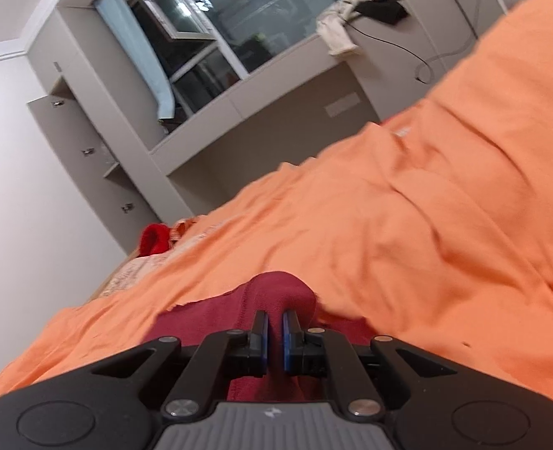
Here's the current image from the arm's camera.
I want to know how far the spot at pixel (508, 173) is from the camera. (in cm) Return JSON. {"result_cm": 19}
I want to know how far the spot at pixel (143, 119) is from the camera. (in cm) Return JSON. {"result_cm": 205}
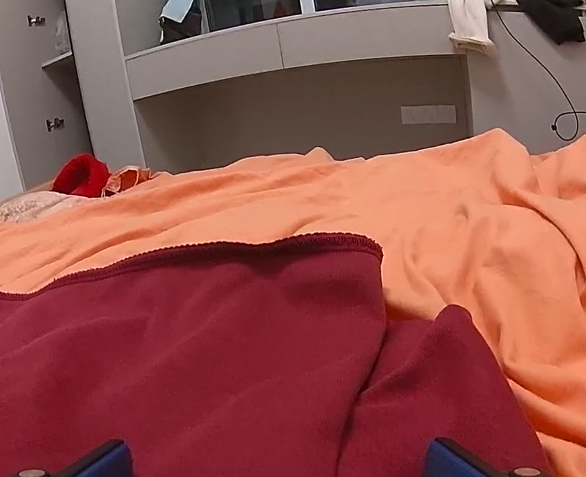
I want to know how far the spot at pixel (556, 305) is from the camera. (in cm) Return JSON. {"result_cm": 23}
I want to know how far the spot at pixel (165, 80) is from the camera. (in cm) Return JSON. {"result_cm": 194}
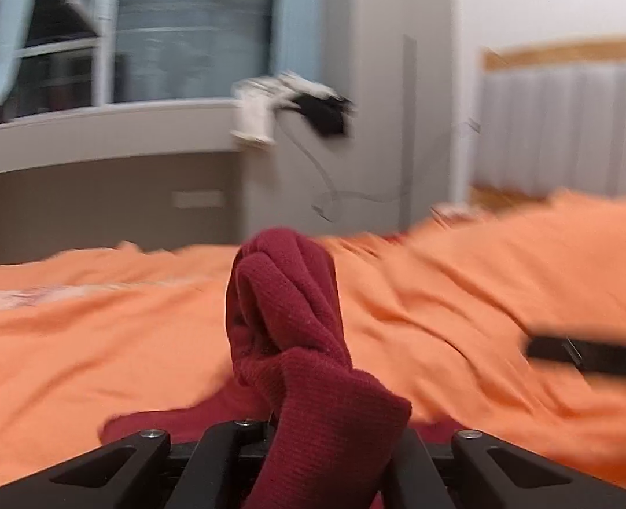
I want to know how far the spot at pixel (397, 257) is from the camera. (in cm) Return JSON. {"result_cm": 71}
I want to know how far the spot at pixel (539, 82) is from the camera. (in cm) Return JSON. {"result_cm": 117}
